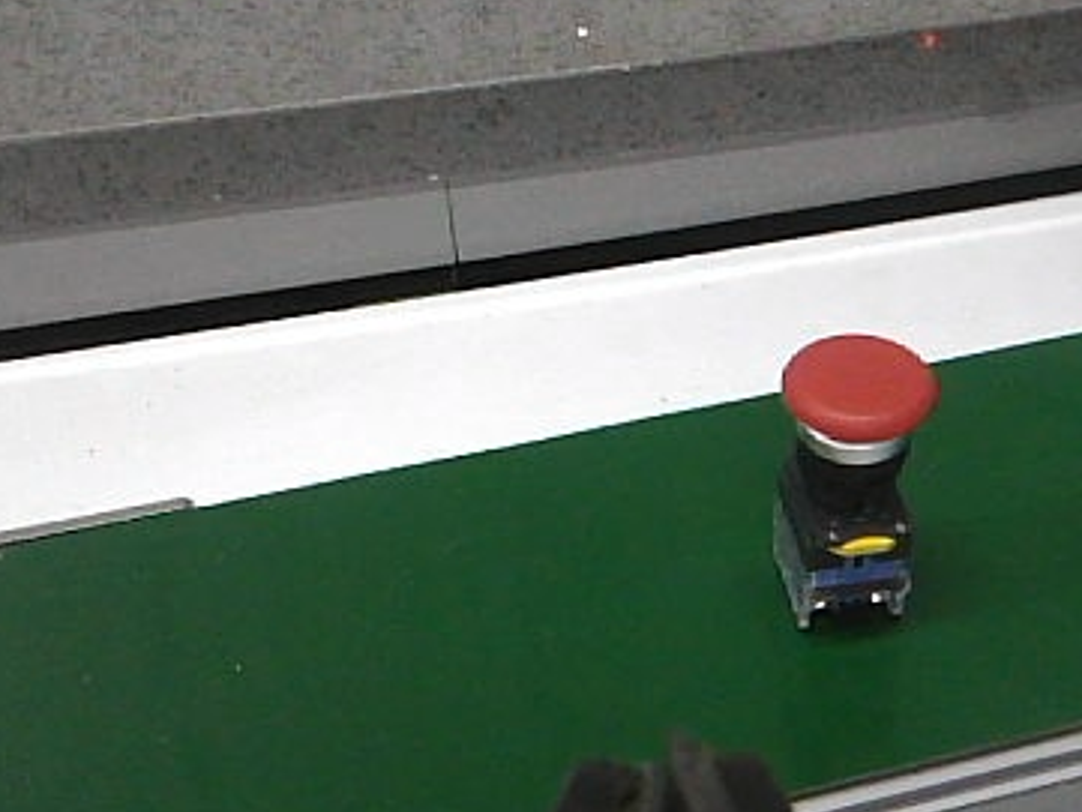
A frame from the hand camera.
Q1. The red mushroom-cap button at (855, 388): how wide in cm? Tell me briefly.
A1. Looks like 3.6 cm.

